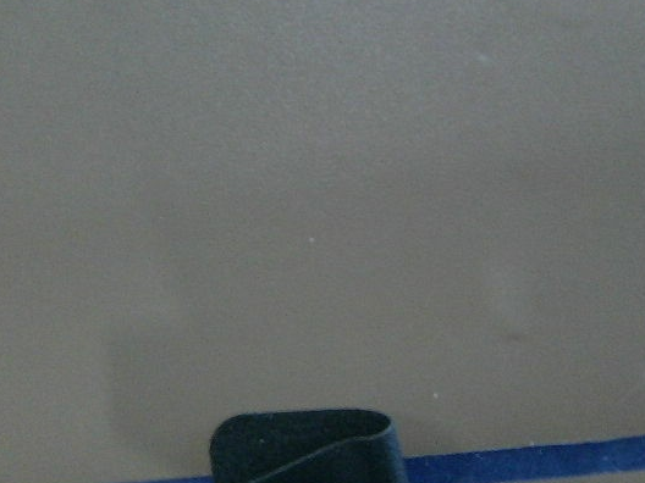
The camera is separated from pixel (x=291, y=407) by 16.0 centimeters.
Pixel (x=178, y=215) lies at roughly 15.7 centimeters from the camera.
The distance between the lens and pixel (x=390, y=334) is 15.6 centimeters.
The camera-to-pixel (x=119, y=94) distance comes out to 15.4 centimeters.
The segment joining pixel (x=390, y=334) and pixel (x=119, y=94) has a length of 9.8 centimeters.
